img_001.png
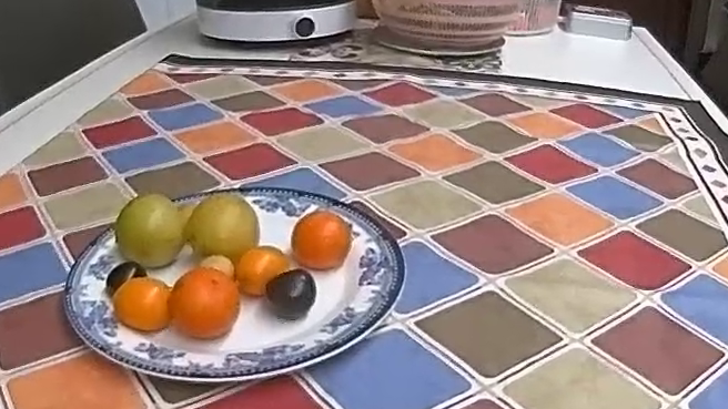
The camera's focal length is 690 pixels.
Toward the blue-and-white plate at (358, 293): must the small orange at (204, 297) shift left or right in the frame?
Right.
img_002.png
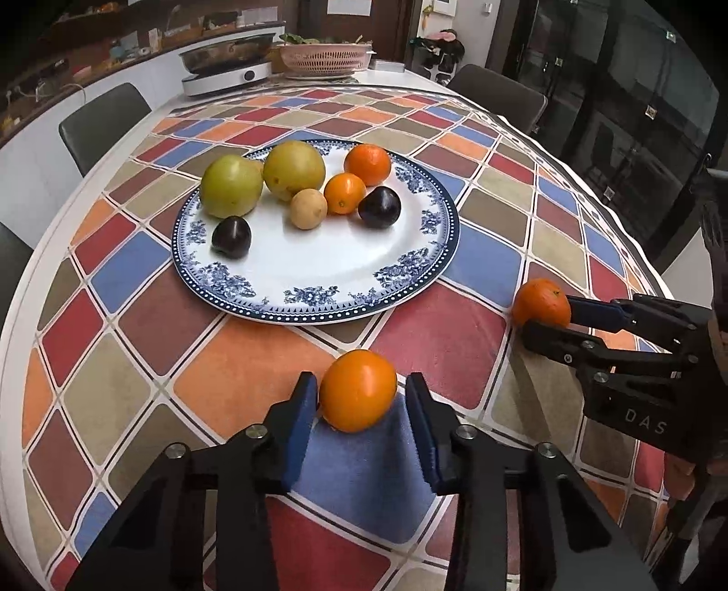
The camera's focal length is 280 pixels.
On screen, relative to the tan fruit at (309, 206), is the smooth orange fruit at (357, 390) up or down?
Down.
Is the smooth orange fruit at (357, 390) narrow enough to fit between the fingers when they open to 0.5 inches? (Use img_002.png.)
Nope.
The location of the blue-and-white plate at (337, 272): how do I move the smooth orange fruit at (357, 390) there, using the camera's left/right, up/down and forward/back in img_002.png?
Left 0.5 inches; up 2.2 inches; forward 2.4 inches.
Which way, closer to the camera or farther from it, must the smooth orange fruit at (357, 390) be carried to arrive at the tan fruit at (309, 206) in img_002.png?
Farther.
